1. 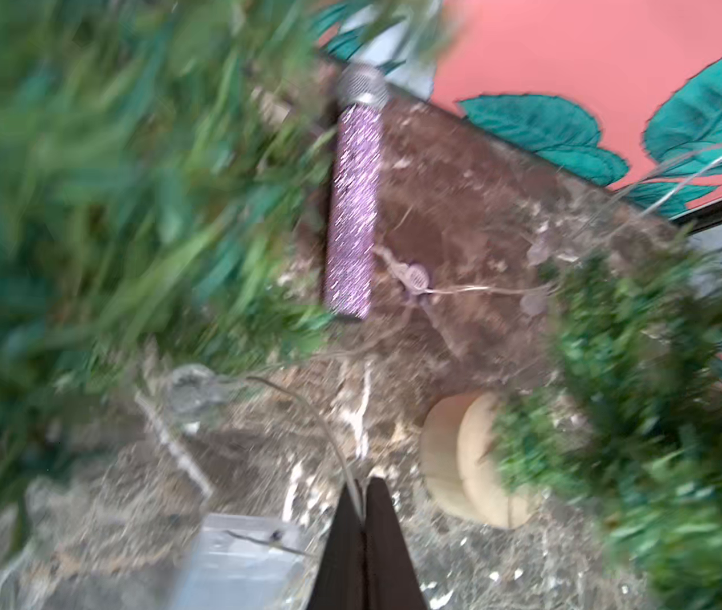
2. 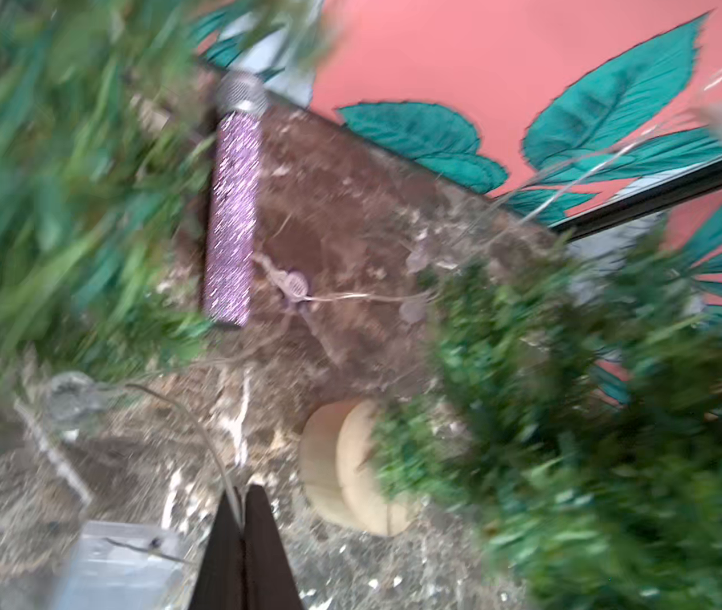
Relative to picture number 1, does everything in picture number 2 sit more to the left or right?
left

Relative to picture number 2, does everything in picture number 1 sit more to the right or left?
right

